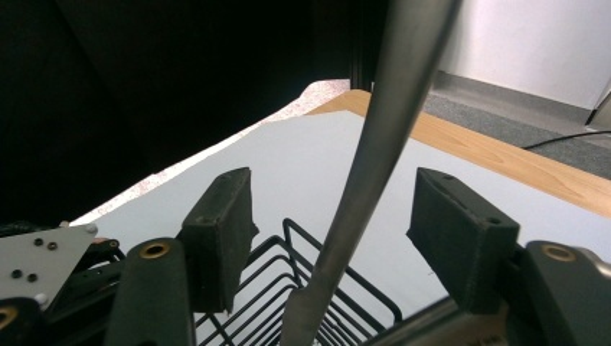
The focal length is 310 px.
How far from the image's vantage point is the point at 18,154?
87.5cm

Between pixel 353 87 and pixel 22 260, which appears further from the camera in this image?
pixel 353 87

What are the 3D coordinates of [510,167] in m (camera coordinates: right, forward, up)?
(0.256, 0.387, 0.006)

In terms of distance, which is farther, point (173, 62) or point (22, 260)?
point (173, 62)

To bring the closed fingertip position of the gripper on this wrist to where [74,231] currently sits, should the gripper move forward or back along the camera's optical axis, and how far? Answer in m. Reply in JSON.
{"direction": "forward", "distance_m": 0.087}

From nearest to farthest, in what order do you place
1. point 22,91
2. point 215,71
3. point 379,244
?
point 379,244, point 22,91, point 215,71

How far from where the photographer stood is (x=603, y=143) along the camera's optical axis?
1281 mm

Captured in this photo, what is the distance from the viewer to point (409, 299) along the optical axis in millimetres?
259

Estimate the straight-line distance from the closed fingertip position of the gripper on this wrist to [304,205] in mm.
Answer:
243

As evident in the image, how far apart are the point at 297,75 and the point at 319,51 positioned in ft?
0.519

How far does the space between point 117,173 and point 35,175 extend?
217mm

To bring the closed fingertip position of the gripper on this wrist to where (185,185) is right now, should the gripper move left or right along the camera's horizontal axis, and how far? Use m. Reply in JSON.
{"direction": "left", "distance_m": 0.165}

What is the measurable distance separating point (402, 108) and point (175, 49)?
1.131m

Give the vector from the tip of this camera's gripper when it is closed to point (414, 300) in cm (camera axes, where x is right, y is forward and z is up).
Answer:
(8.1, 14.5, -9.9)

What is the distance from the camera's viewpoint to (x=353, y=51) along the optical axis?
4.801 feet

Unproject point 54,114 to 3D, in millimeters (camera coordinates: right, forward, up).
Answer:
(-721, 893, 166)

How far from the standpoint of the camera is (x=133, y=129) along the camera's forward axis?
1.053m

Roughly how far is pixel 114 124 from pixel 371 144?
1.134 m

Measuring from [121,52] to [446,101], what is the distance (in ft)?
4.978

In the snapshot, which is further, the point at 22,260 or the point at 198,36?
the point at 198,36

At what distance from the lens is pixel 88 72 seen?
90.6 cm

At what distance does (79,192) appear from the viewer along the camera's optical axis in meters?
1.016

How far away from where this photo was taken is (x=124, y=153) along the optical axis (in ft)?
3.491

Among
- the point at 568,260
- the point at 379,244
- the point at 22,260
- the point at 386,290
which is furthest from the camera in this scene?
the point at 379,244

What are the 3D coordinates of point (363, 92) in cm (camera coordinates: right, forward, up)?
(10.8, 57.6, 14.6)

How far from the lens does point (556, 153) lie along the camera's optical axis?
1274mm

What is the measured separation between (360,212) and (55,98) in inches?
43.24
